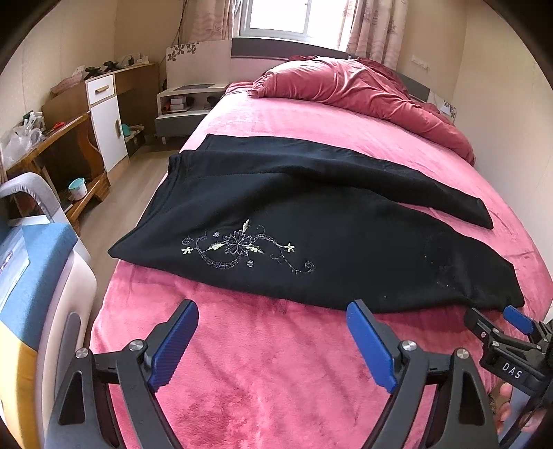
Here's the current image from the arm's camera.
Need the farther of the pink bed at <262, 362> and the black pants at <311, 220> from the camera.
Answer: My answer is the black pants.
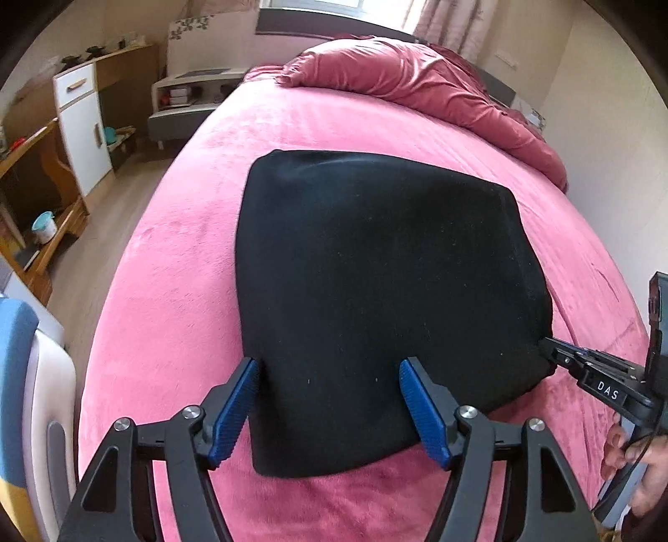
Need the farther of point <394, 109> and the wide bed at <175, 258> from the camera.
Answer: My answer is point <394, 109>.
